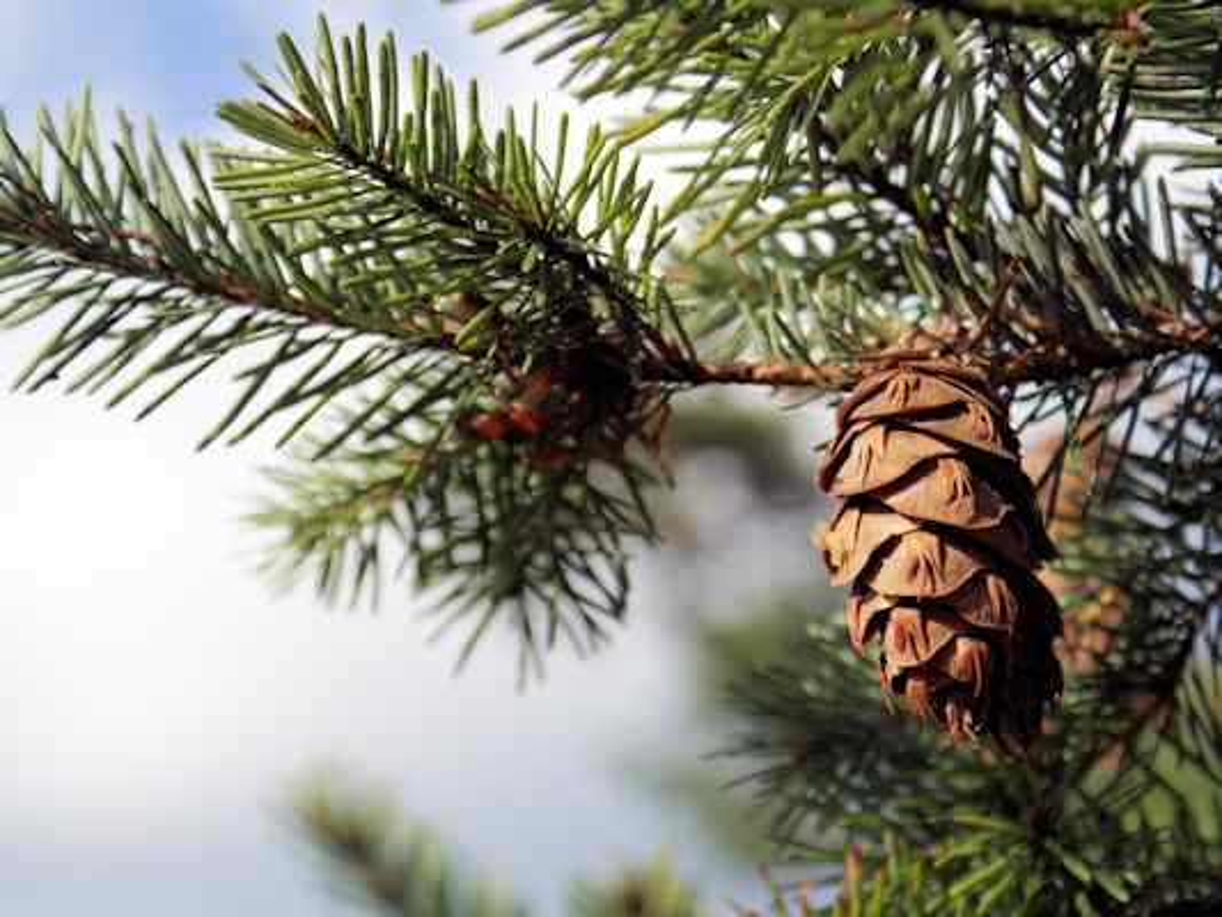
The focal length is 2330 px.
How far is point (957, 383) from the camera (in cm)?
38.4
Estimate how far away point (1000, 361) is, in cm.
40.9
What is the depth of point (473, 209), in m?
0.38
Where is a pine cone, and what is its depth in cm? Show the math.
Location: (943, 549)
Edges: (893, 370), (1003, 746)
Apparent span = √((1003 − 893)² + (746 − 370)²) = 392 px
Actual span ≈ 6.3 cm
Distance from the camera = focal length × actual span ÷ apparent span = 2330 × 6.3 ÷ 392 = 37.4 cm
